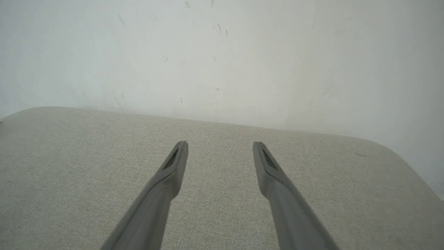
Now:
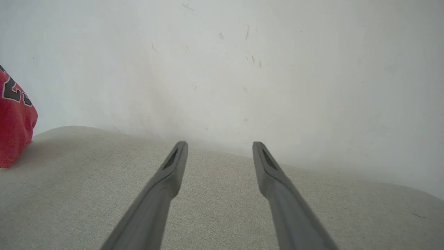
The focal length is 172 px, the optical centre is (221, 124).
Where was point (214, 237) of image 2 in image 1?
[189, 176]
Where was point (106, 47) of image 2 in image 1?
[70, 21]
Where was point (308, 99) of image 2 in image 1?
[271, 64]
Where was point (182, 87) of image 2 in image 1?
[154, 60]
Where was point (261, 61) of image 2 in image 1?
[227, 30]
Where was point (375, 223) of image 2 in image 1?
[323, 159]
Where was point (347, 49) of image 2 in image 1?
[301, 15]
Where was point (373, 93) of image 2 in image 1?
[325, 56]
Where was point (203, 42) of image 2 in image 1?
[170, 12]
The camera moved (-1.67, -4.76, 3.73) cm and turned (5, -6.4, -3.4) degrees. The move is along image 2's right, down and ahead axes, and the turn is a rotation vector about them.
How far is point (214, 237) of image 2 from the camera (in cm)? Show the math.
Same point in image 1: (189, 176)
Lens distortion: small
Corrected for the turn = (189, 176) rotated by (-5, 6.4, 3.4) degrees = (204, 190)
Parallax in y = 190 - 237 = -47 px
Pixels from centre = 190 - 124 = 66 px
Depth = (focal length × move down - pixels from centre × move ahead) / parallax = (172 × (-4.76) - 66 × 3.73) / (-47) = (-818.72 - 246.18) / (-47) = -1064.9 / (-47) = 22.7 cm
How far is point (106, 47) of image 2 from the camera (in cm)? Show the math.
Same point in image 1: (70, 21)
Lens distortion: too large to triangulate
Depth by eye ≈ 53.3 cm
